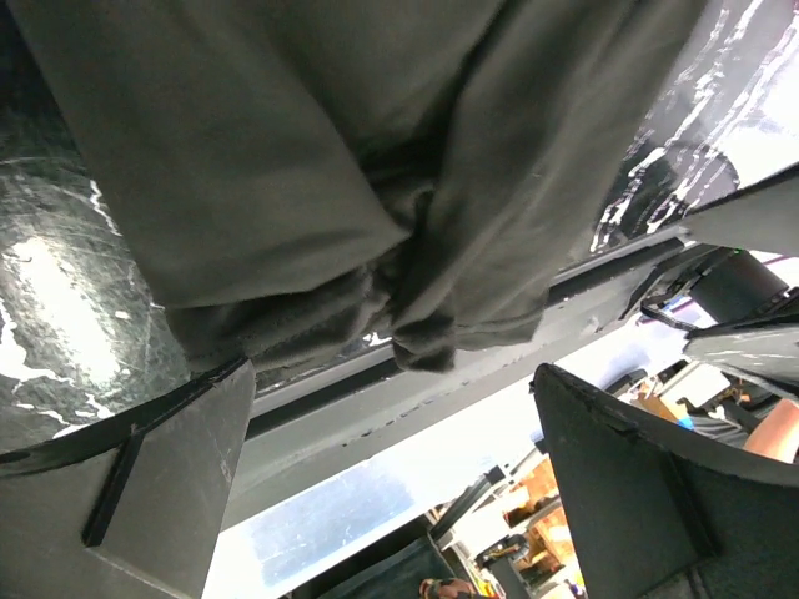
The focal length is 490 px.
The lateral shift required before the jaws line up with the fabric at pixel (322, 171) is 18 millimeters left.
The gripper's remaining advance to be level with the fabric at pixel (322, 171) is 24 millimeters.
